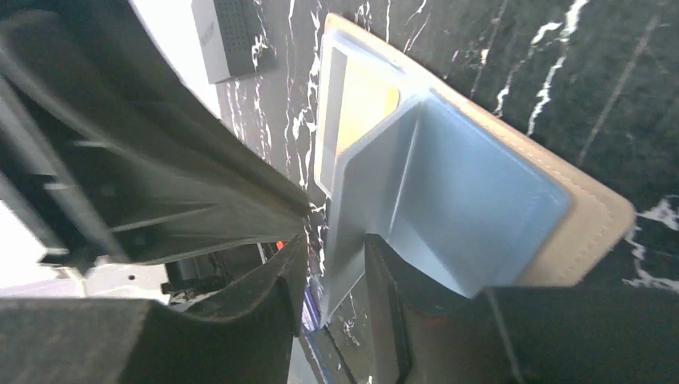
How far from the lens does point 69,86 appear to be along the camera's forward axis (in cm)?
10.4

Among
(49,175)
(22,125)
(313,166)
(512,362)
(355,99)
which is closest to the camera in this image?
(512,362)

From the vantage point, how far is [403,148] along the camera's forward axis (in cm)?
14.1

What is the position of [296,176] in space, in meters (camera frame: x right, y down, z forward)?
(-0.039, -0.017, 0.314)

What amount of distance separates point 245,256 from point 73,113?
40.1 centimetres

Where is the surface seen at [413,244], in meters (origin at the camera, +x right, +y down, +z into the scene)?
(0.034, 0.023, 0.161)

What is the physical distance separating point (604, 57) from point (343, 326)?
0.276m

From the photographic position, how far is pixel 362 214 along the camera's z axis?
138mm

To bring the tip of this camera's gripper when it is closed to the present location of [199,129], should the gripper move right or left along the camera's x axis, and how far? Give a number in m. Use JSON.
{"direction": "left", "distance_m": 0.051}

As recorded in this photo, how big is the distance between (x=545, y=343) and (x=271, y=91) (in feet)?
1.024

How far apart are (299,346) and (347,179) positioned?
44.8 cm

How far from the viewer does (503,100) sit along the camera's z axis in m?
0.107

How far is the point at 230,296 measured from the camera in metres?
0.080

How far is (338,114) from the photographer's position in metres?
0.199

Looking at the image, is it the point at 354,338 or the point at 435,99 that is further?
the point at 354,338

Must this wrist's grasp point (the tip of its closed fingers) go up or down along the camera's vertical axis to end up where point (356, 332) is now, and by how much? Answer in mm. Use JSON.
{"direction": "down", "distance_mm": 93}

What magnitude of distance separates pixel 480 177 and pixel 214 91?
0.610 meters

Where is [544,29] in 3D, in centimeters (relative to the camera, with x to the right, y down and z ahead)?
(5.4, -4.4, 9.1)

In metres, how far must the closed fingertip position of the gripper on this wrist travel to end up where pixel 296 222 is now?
0.013

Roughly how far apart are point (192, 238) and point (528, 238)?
0.135m

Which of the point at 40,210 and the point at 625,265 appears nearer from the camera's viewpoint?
the point at 625,265

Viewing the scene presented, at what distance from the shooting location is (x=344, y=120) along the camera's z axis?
0.194m

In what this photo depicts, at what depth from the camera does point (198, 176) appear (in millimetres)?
131

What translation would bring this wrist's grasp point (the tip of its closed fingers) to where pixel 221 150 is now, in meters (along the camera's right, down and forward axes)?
(-0.044, -0.037, 0.002)

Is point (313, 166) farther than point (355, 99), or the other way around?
point (313, 166)

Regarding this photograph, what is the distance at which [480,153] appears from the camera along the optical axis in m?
0.116

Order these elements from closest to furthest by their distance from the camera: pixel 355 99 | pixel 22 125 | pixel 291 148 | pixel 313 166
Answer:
1. pixel 22 125
2. pixel 355 99
3. pixel 313 166
4. pixel 291 148
